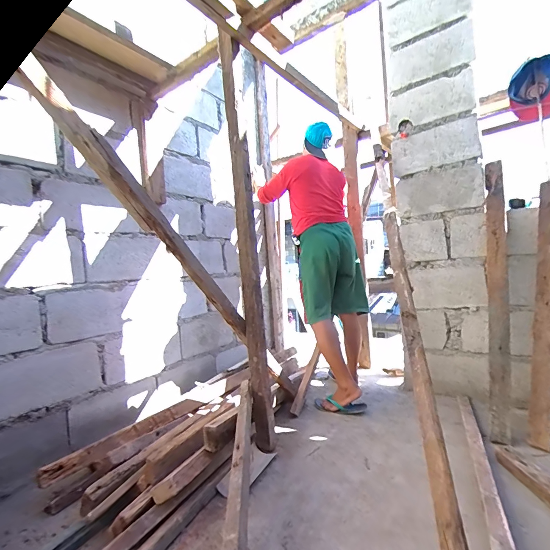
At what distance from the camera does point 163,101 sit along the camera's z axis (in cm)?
202.1

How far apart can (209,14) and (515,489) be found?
1.849 meters

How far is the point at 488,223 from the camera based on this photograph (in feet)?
4.843

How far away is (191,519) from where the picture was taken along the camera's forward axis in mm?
955

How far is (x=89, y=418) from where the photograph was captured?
139.1 cm

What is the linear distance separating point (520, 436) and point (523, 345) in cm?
42.5

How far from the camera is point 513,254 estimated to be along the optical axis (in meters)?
1.478

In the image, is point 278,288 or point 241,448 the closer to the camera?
point 241,448

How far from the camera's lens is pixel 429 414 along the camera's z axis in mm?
653

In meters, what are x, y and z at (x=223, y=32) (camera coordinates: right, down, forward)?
(-0.196, -0.923, 1.235)

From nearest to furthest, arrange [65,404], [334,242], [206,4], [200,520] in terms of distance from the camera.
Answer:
[200,520], [206,4], [65,404], [334,242]

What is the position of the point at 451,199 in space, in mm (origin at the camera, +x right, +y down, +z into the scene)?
(883, -378, 1625)

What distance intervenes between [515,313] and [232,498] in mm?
1405

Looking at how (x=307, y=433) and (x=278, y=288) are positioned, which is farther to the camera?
(x=278, y=288)

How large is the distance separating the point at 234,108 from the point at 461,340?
1474 millimetres

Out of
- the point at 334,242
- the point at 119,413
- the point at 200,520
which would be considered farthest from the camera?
the point at 334,242

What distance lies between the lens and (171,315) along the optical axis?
1754 mm

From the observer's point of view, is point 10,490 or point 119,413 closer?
point 10,490

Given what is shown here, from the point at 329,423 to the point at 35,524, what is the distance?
1.089 metres

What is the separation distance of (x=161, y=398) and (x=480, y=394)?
154.1cm

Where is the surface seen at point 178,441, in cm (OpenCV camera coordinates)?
(-33.5, 57.6, 112.4)

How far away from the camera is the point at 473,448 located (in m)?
1.114

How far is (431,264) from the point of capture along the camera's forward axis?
1668mm
